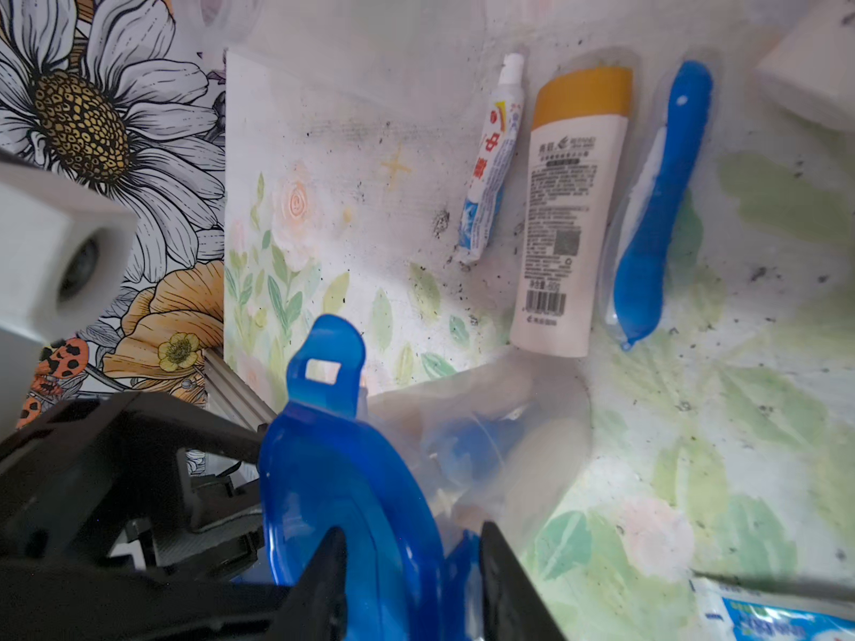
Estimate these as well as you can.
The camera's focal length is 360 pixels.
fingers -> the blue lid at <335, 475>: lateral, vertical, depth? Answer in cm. left: 2.1; up: 1.3; forward: 0.8
